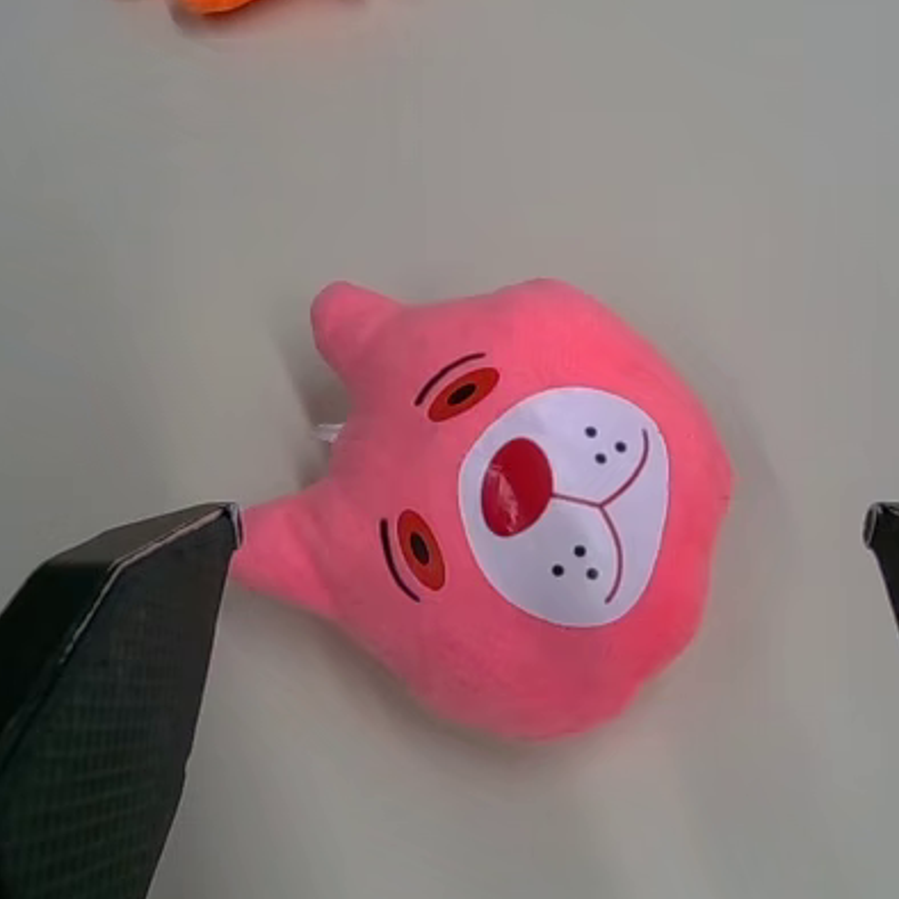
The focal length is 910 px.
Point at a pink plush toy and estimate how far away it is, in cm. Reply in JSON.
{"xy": [507, 525], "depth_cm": 17.9}
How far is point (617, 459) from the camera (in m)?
0.18
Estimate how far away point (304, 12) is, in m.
0.33
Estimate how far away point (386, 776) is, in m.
0.21
